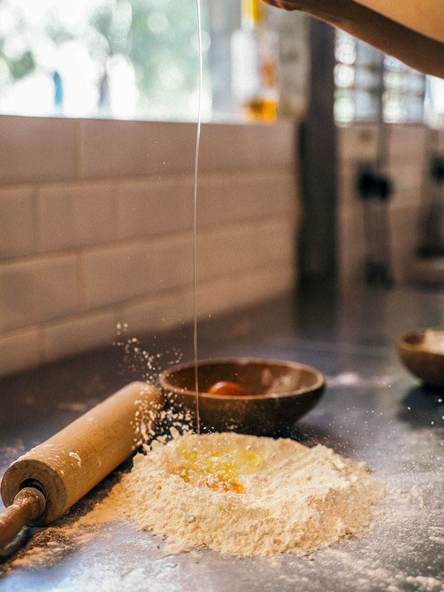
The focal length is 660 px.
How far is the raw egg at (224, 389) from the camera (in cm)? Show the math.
Endpoints: (207, 390), (245, 391)
Actual size: about 4.6 cm
Apparent size = sqrt((245 - 207)^2 + (391 - 390)^2) = 38 px
Distance = focal length * actual size / apparent size = 660 * 4.6 / 38 = 79.9 cm
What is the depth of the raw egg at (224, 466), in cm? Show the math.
Endpoints: (179, 460), (260, 467)
Actual size: about 8.3 cm
Apparent size = sqrt((260 - 179)^2 + (467 - 460)^2) = 81 px
Distance = focal length * actual size / apparent size = 660 * 8.3 / 81 = 67.6 cm
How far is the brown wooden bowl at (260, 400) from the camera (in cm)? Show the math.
Endpoints: (158, 383), (322, 394)
Actual size: about 18.9 cm
Apparent size = sqrt((322 - 158)^2 + (394 - 383)^2) = 164 px
Distance = focal length * actual size / apparent size = 660 * 18.9 / 164 = 76.1 cm
